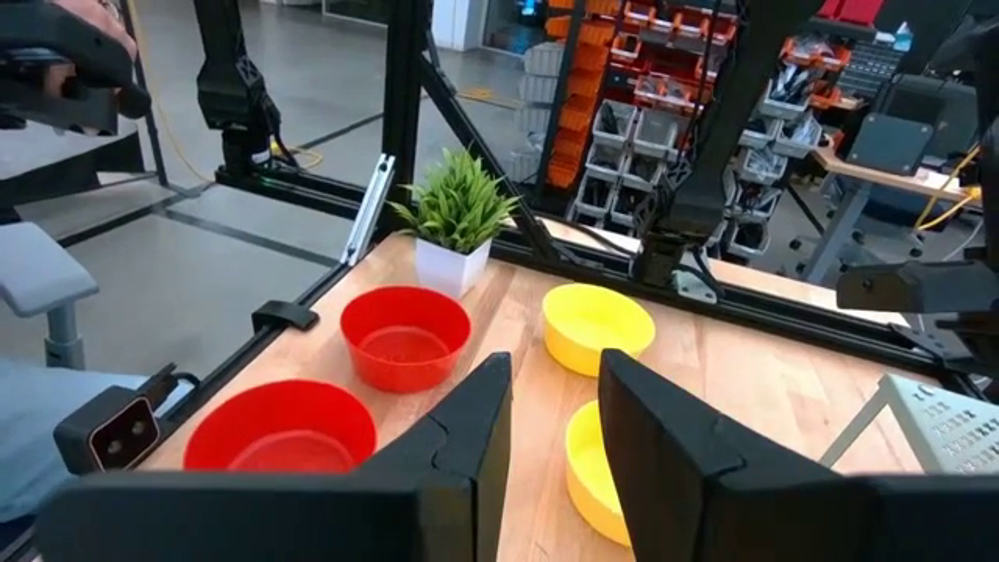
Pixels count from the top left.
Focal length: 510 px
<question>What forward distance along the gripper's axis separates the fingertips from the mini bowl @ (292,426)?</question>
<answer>22.8 centimeters</answer>
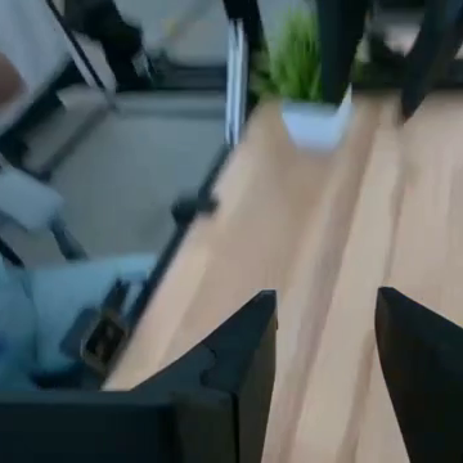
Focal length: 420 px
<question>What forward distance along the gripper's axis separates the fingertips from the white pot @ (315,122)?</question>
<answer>39.8 centimeters</answer>
